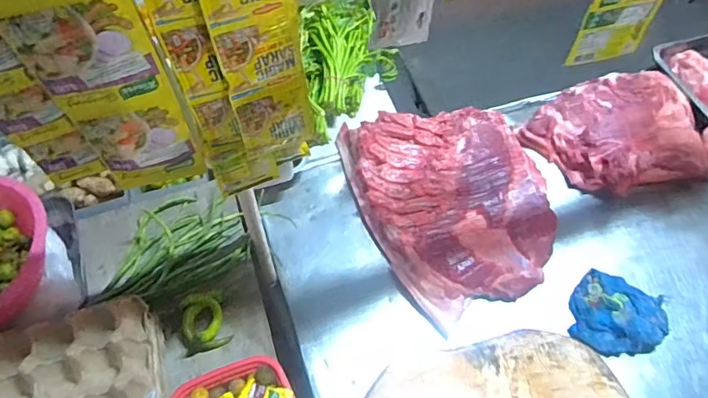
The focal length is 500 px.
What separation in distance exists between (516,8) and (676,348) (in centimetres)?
124.9

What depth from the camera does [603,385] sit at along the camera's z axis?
0.72 m

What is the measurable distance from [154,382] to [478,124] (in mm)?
719

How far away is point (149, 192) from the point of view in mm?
823

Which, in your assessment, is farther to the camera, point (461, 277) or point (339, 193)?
point (339, 193)

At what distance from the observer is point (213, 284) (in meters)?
0.70

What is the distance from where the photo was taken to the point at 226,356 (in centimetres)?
66.5

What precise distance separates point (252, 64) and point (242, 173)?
176 mm

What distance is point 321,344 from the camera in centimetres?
82.1

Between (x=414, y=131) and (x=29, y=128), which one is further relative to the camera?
(x=414, y=131)

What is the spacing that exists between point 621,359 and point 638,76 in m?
0.58

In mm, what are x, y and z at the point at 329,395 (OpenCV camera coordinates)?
(-39, 304, 790)

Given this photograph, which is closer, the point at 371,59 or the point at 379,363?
the point at 379,363

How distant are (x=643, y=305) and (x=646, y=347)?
0.224ft

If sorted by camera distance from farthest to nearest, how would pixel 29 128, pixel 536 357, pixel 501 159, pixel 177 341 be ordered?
pixel 501 159 > pixel 536 357 > pixel 177 341 > pixel 29 128

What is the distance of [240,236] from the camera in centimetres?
73.9

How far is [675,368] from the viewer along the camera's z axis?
84.0 centimetres

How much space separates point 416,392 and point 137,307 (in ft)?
1.26

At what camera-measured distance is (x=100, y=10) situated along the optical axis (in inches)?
13.29

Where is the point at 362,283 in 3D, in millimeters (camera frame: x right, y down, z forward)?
(13, 146, 874)

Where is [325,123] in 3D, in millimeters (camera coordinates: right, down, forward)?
(-57, -152, 1000)

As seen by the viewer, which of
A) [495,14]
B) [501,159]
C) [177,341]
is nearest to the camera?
[177,341]

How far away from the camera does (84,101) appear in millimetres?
400
